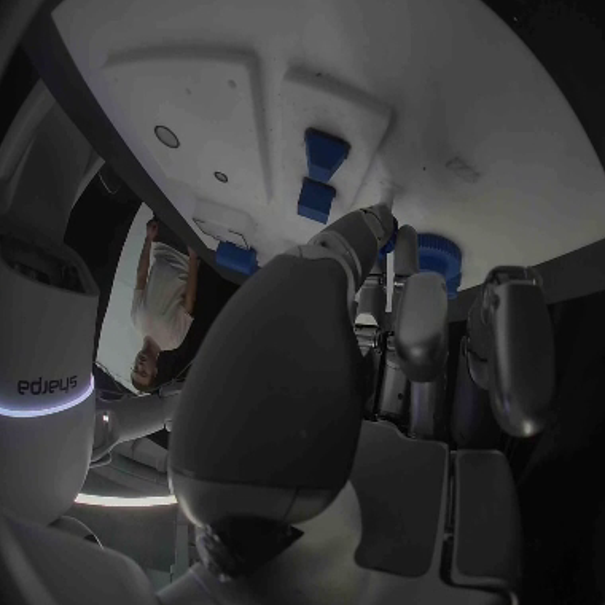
* **the point at (249, 89) camera distance:** 8.2cm.
* **the point at (432, 193) depth (from camera):** 10.7cm.
* **the point at (273, 62) distance from lens:** 7.4cm.
